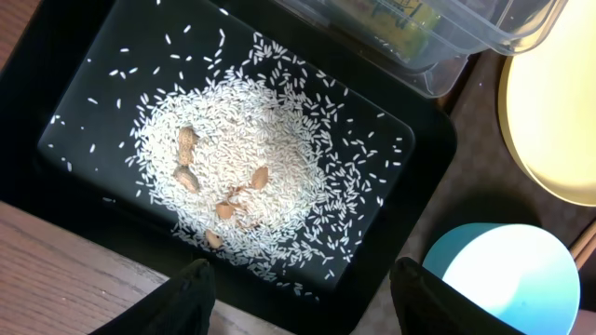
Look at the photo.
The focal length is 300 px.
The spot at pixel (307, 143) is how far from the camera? About 23.8 cm
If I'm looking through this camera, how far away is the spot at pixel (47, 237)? About 22.1 cm
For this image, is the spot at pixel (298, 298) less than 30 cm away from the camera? Yep
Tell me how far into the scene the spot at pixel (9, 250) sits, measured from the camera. About 21.9 cm
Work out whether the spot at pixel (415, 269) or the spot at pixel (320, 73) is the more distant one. The spot at pixel (320, 73)
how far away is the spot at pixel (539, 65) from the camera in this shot About 25.5 cm
